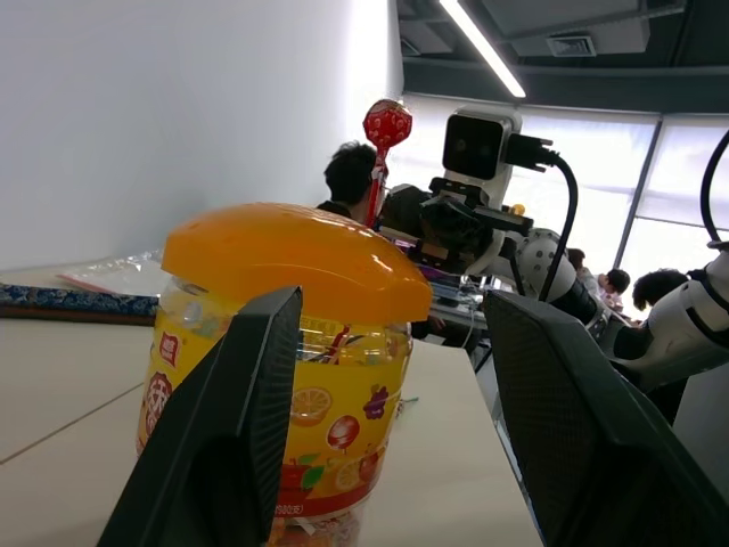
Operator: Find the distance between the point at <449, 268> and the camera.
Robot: 31.1 cm.
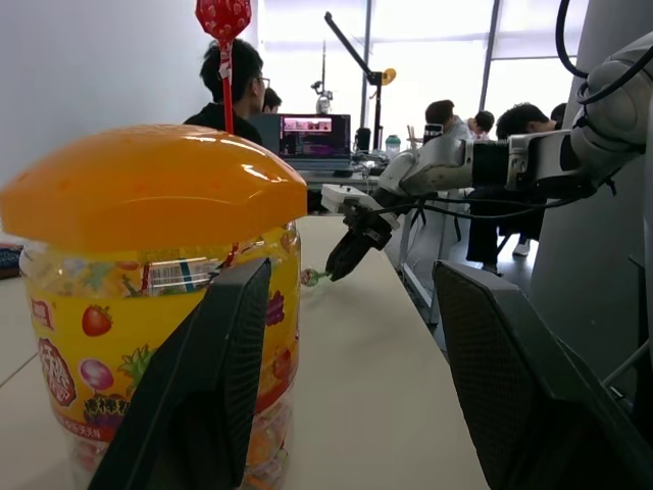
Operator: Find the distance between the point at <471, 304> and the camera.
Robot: 8.0 cm.
